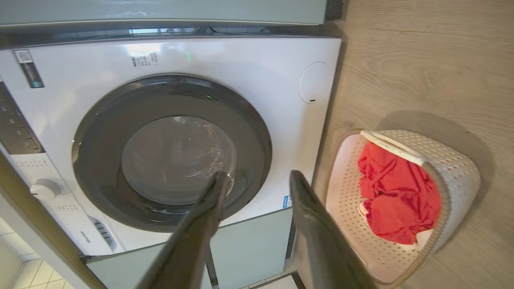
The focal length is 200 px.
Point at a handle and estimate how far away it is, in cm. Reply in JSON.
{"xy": [380, 139], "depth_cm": 32.6}
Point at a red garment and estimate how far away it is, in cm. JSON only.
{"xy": [398, 189], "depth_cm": 39.3}
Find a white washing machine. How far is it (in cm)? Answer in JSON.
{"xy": [136, 114], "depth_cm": 42.5}
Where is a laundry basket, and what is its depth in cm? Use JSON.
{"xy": [391, 262], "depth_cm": 40.8}
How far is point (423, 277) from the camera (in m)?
0.417
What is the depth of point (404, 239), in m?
0.400
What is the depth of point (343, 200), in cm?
51.6
